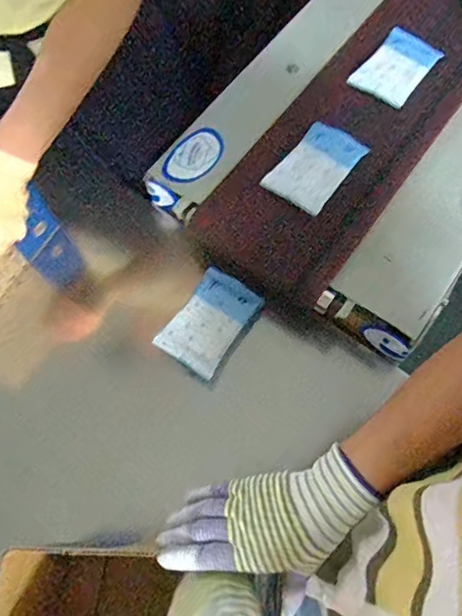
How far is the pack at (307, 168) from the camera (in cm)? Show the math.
Edge pixels: (343, 130), (286, 201)
Physical size ≈ 12.0 cm
Size in the image = √((343 − 286)² + (201 − 130)²) = 91 px
Focal length ≈ 500 px
Distance = focal length × physical size / size in the image = 500 × 12.0 / 91 = 65.9 cm
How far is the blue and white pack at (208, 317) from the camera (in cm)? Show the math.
Edge pixels: (238, 281), (179, 363)
Physical size ≈ 13.2 cm
Size in the image = √((238 − 179)² + (363 − 281)²) = 101 px
Distance = focal length × physical size / size in the image = 500 × 13.2 / 101 = 65.3 cm
